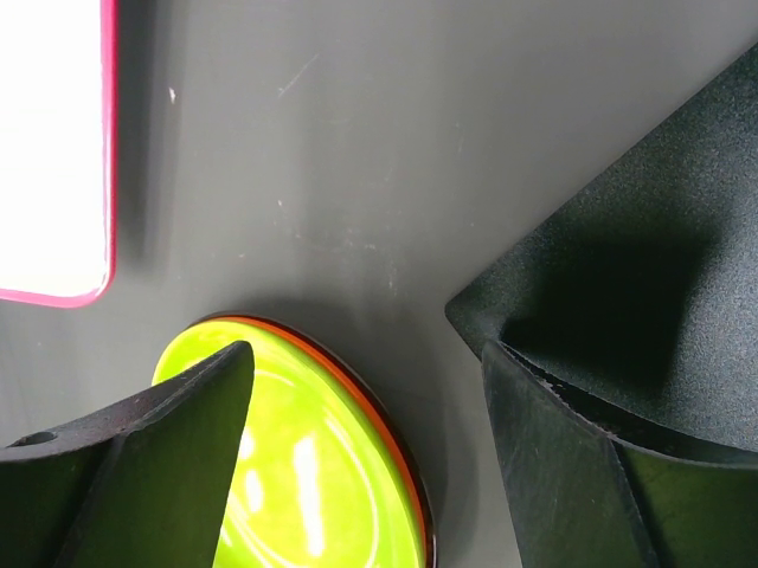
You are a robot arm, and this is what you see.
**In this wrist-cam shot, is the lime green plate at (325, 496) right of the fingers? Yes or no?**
No

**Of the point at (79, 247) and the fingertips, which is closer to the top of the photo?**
The point at (79, 247)

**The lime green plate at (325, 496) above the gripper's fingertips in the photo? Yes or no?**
No

